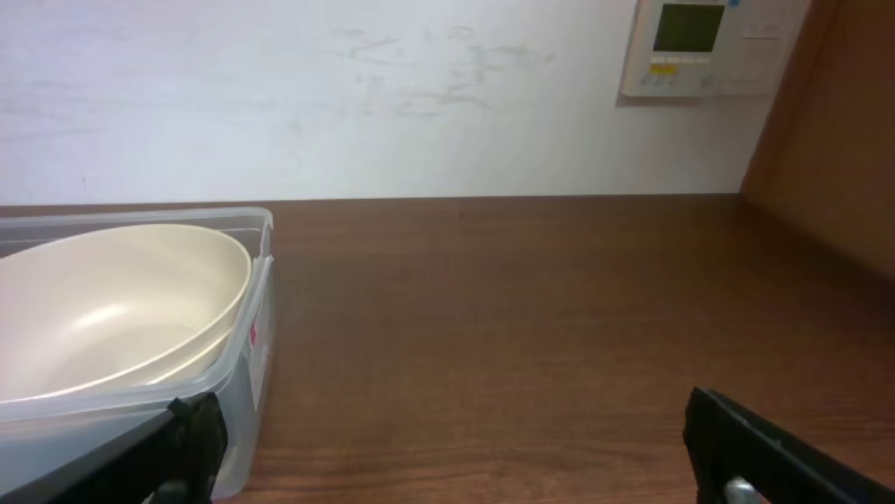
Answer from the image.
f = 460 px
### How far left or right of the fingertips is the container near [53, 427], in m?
Should be 0.158 meters to the left.

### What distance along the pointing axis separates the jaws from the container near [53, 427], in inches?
Roughly 2.5 inches.

